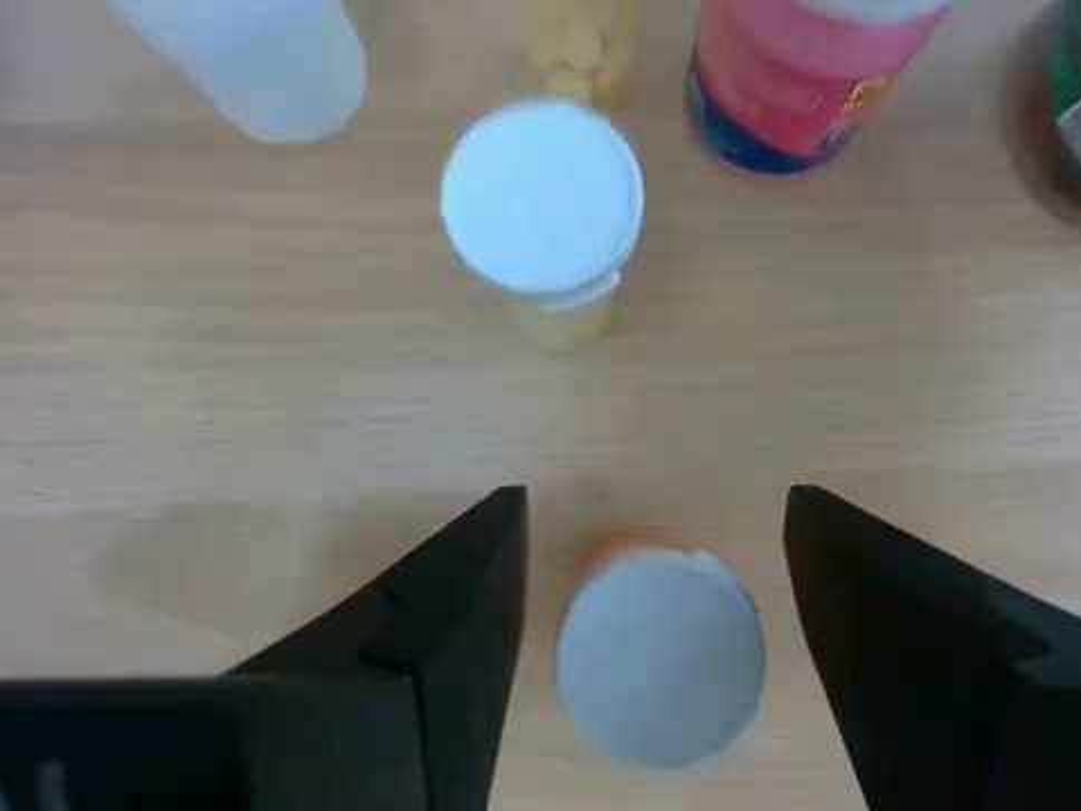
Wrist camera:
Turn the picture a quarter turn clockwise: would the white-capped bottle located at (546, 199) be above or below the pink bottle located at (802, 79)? above
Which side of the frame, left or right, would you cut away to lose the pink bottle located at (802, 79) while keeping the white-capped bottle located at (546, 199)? right
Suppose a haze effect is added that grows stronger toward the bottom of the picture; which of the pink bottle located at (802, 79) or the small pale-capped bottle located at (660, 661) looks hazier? the small pale-capped bottle
